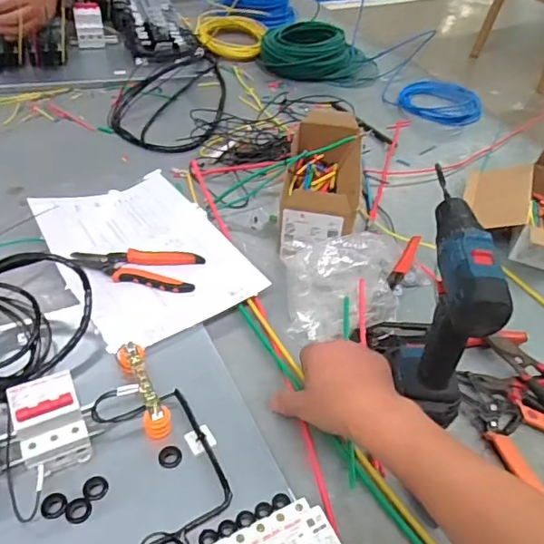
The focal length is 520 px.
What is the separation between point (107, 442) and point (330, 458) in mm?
221

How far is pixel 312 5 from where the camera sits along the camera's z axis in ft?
4.637

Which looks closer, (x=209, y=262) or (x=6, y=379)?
(x=6, y=379)

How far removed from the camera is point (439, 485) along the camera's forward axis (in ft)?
1.289

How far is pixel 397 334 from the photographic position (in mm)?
644

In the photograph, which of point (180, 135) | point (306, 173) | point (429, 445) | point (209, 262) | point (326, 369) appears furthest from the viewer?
point (180, 135)

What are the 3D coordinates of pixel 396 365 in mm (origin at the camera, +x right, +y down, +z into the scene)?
(138, 104, 579)

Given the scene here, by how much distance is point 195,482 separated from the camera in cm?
49.0

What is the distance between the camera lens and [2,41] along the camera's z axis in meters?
1.019

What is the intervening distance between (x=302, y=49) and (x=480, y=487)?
3.131 ft

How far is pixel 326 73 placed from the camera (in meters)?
1.151

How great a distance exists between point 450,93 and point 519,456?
2.691 feet

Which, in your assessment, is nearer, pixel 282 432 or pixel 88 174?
pixel 282 432

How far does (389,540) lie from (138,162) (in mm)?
667

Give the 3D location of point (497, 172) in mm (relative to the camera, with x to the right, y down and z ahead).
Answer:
(369, -163, 856)

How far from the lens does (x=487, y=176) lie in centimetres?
85.3

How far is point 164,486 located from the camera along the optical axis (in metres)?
0.487

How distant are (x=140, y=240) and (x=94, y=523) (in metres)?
0.383

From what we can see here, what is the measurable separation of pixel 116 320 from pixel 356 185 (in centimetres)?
37.7

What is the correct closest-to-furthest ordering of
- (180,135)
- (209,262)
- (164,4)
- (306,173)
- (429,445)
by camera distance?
(429,445) → (209,262) → (306,173) → (180,135) → (164,4)

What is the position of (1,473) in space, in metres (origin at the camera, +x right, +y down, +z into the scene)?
(-0.243, 0.181, 0.470)

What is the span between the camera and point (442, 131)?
103.2 cm
